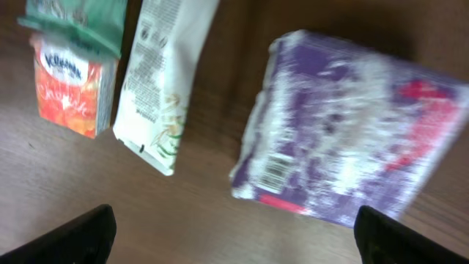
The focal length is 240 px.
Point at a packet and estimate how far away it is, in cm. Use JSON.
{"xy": [174, 20], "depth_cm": 14.6}
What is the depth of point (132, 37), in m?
0.195
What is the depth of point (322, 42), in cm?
13.5
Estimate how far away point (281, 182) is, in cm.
16.7
